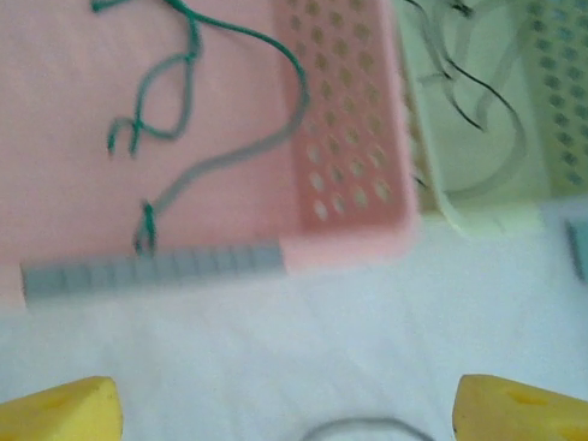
Which one is less deep in the scene, the spot at pixel (578, 238) or the spot at pixel (432, 273)?
The spot at pixel (432, 273)
hey which is further back, the spot at pixel (384, 353) or the spot at pixel (385, 23)
The spot at pixel (384, 353)
From where this photo was taken, how far away is the spot at pixel (19, 376)? Spell it out.
Nineteen centimetres
